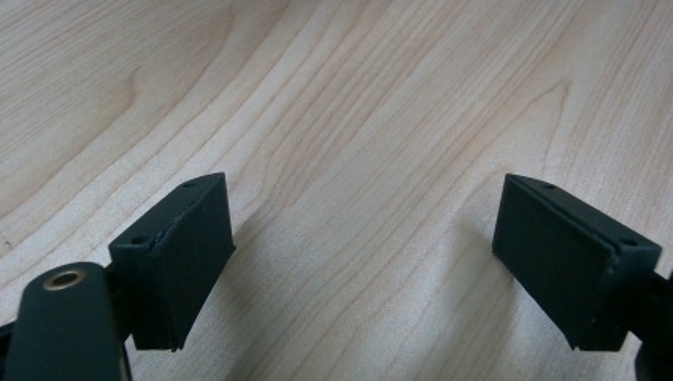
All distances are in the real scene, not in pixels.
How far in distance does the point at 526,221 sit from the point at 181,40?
0.141 meters

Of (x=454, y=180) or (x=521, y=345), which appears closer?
(x=521, y=345)

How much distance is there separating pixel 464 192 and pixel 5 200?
0.480ft

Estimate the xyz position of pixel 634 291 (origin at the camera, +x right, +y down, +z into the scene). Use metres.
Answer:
(0.053, 0.018, 0.061)

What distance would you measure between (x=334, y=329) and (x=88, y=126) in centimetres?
11.0

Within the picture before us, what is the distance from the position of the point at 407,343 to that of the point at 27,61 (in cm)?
17.3

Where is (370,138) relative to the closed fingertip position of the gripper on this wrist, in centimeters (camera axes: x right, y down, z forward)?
(0.2, -2.0, 0.8)

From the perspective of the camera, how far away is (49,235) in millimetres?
104

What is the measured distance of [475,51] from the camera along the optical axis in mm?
139

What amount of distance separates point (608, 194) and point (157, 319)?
13.2 centimetres

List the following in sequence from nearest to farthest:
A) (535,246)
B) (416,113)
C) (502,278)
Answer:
(535,246) < (502,278) < (416,113)

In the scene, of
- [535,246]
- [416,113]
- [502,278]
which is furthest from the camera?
[416,113]

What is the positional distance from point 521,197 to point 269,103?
0.089 meters

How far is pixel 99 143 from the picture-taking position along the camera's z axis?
11.8 cm

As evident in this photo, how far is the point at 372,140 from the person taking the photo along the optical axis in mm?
119

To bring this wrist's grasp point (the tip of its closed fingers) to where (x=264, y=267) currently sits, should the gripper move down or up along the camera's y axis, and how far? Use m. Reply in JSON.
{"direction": "down", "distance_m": 0.020}

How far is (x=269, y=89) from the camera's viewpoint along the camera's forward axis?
0.129m

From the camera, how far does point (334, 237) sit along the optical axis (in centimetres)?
10.4

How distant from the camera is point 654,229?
0.346ft

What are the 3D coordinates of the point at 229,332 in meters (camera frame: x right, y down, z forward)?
(-0.029, 0.038, 0.093)

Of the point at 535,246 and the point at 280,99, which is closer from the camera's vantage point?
the point at 535,246

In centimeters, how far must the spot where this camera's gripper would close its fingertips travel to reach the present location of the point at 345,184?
0.8

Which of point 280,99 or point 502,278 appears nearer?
point 502,278

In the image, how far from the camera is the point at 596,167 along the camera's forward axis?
115mm

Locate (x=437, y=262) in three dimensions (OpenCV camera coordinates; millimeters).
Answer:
(30, 21, 101)

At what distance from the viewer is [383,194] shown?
4.36 inches

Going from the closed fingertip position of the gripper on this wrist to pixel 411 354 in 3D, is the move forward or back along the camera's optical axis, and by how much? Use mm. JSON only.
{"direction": "back", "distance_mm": 21}
